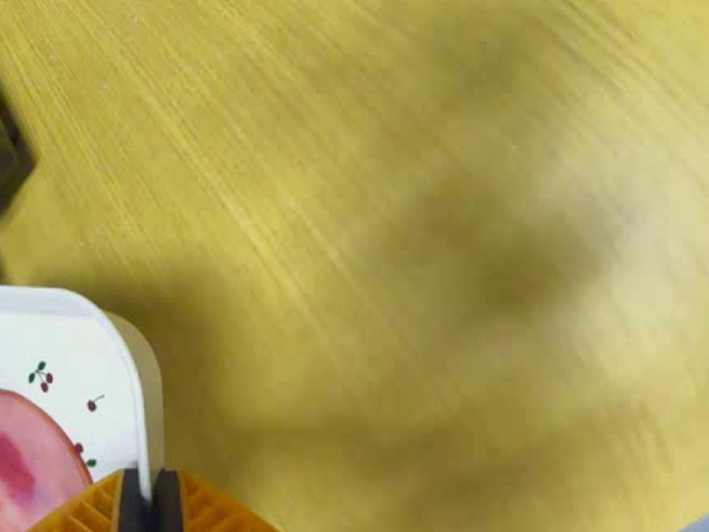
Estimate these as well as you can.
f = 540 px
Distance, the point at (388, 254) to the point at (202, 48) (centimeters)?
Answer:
About 13.7 centimeters
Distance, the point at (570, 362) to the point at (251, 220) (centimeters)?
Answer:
About 14.8 centimeters
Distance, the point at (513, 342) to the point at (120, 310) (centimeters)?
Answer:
About 18.8 centimeters
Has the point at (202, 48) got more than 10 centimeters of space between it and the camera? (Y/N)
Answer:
Y
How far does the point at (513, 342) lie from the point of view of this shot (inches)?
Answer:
About 7.8 inches
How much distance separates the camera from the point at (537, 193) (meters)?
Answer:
About 0.191 meters
